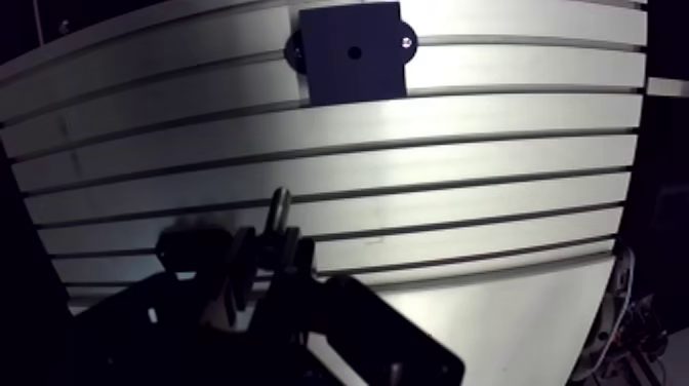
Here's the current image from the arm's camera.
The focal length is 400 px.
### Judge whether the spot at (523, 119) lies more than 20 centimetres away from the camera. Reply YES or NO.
YES.

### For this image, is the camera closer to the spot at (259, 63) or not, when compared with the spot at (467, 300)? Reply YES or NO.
YES.

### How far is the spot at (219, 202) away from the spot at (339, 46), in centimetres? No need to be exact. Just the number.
22

